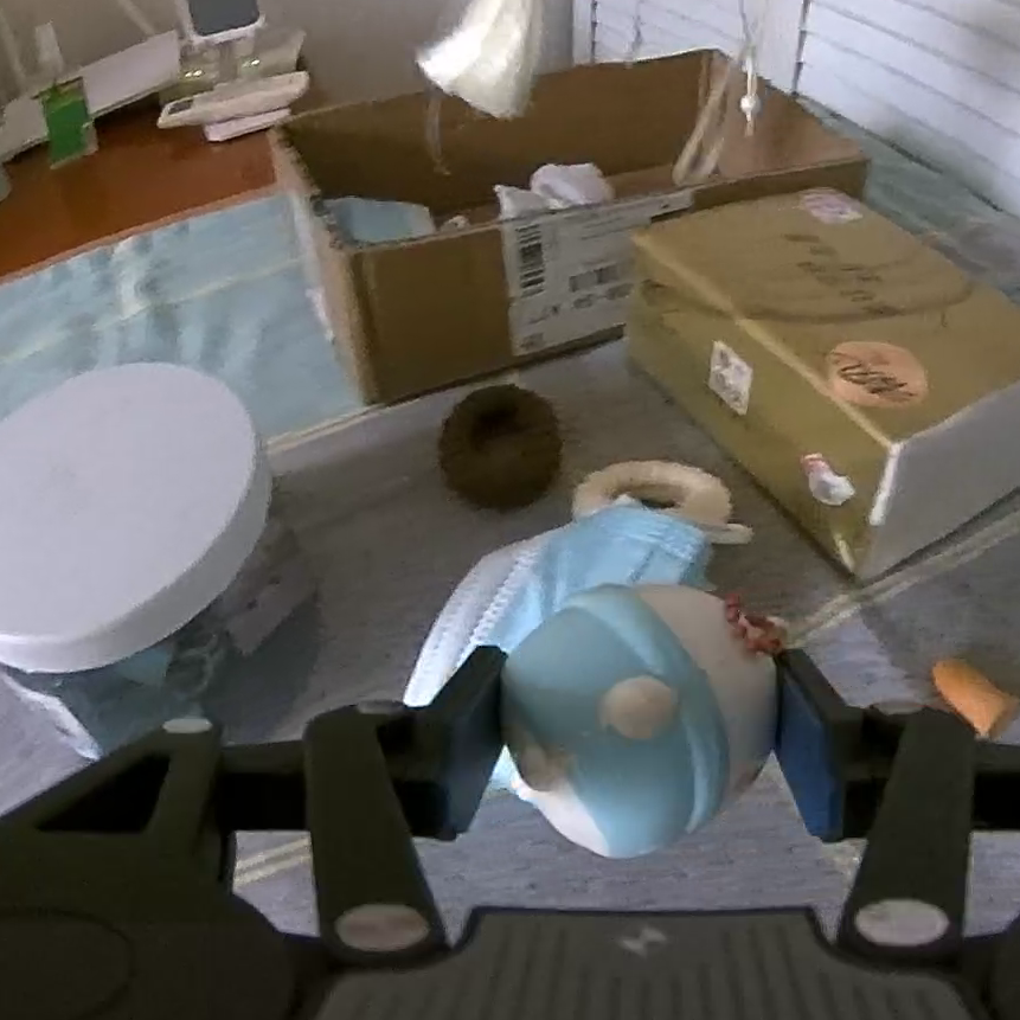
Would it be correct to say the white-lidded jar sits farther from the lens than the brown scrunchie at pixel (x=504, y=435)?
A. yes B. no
B. no
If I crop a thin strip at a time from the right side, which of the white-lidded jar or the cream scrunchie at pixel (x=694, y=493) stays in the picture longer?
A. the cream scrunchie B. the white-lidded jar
B. the white-lidded jar
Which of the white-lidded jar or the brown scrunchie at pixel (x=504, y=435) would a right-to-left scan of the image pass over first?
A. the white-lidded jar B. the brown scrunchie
B. the brown scrunchie
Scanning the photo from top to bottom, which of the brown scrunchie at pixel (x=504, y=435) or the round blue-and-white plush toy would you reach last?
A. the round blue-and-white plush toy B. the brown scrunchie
A. the round blue-and-white plush toy
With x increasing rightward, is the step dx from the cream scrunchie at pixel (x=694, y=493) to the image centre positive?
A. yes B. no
B. no
